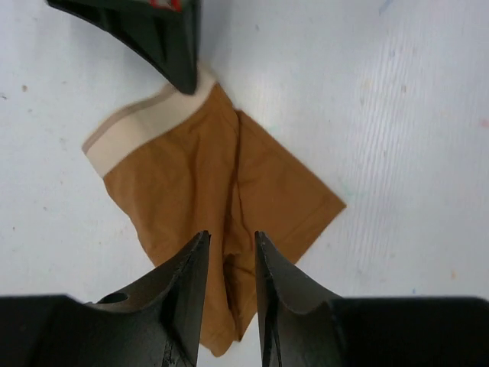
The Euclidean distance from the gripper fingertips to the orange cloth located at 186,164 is 14.3 centimeters.
